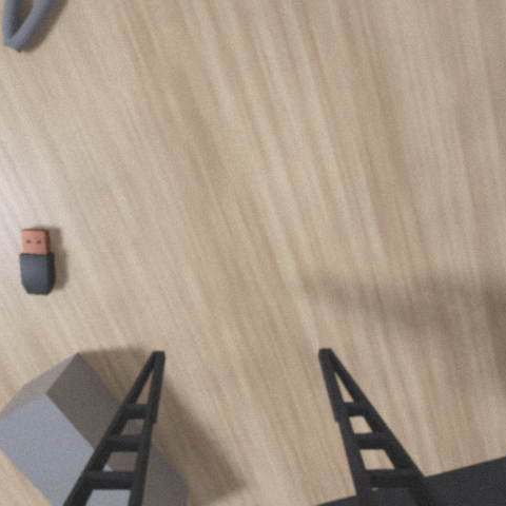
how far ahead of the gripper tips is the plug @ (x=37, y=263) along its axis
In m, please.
0.056 m
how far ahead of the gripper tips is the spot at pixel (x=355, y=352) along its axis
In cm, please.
3.9 cm
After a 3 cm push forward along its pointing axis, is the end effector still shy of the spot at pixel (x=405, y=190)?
Yes
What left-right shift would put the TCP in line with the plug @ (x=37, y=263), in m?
0.099 m to the left
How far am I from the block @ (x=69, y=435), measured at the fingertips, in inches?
4.0 in
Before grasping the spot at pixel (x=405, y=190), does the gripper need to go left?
No
